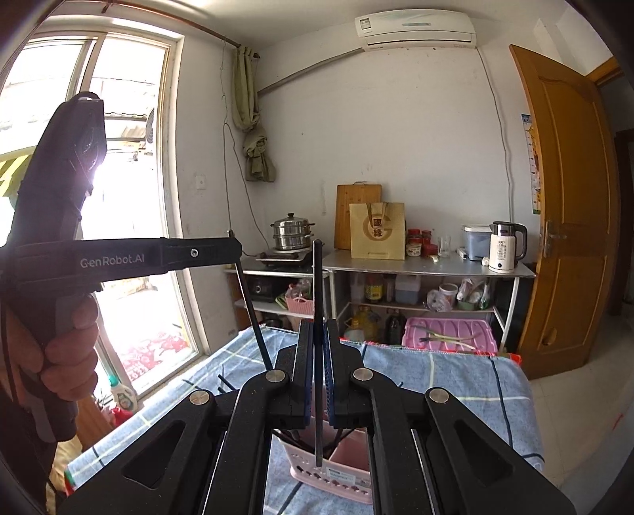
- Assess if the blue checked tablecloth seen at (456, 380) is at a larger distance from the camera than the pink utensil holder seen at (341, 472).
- yes
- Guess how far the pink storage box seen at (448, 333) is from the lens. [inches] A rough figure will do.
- 47 in
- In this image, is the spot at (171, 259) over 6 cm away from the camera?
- yes
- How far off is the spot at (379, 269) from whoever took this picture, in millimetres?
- 1180 mm
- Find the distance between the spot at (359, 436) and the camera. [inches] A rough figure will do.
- 9 in
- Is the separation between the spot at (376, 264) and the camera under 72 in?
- yes
